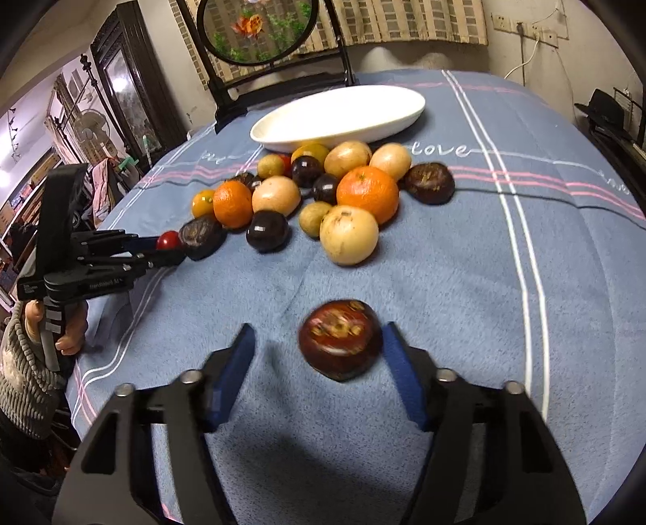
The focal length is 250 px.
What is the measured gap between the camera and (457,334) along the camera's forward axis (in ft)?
0.369

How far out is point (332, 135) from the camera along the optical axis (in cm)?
22.9

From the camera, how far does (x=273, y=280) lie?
0.170 metres

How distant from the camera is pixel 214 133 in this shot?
51.8cm

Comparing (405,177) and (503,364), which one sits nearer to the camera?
(503,364)

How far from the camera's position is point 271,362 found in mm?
130

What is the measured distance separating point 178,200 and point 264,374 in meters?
0.307

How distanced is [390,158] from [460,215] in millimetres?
71

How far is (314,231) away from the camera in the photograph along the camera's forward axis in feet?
0.602

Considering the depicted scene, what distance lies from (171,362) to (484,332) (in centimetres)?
20.3

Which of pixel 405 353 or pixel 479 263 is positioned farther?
pixel 479 263

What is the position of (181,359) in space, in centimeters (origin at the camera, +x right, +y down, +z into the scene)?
(-9.7, 6.7, 14.5)

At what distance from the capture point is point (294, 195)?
0.213 m

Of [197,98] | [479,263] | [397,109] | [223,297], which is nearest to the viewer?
[479,263]

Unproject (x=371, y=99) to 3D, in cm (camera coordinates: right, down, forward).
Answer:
(8.8, -28.0, 35.1)

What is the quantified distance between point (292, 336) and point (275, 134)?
328mm

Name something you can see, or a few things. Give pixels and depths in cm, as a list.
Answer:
- white plate [339,113]: 36.3 cm
- blue tablecloth [464,259]: 14.0 cm
- dark red fruit [340,345]: 10.8 cm

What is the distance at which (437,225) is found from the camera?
6.50 inches
